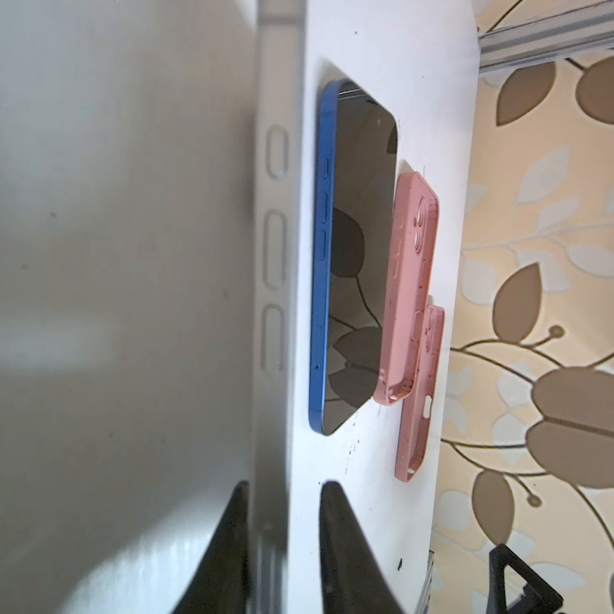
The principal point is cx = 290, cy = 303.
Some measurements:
1. Find the displacement vector from the gripper fingertips to the blue-edged phone, in m, with components along the camera axes, x right, y down, z forward.
(0.030, -0.123, 0.055)
